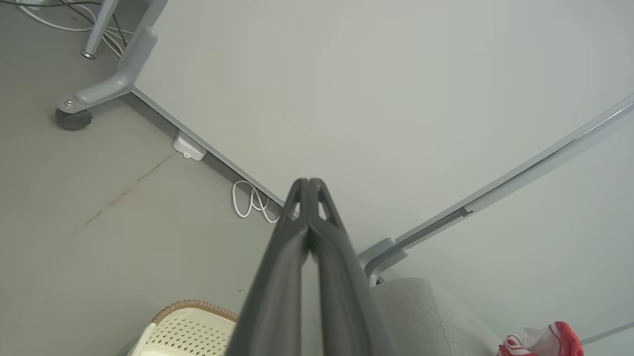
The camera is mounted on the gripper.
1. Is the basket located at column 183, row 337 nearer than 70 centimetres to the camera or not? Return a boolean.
True
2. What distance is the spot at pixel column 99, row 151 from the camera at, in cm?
Roughly 59.3 centimetres.
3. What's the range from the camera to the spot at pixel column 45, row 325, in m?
Around 0.373 metres.
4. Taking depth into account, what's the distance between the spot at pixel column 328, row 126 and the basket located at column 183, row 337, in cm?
56.5 centimetres
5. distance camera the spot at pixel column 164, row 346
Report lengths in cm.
Close to 45.1 centimetres.
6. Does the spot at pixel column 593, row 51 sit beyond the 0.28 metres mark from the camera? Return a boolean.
True
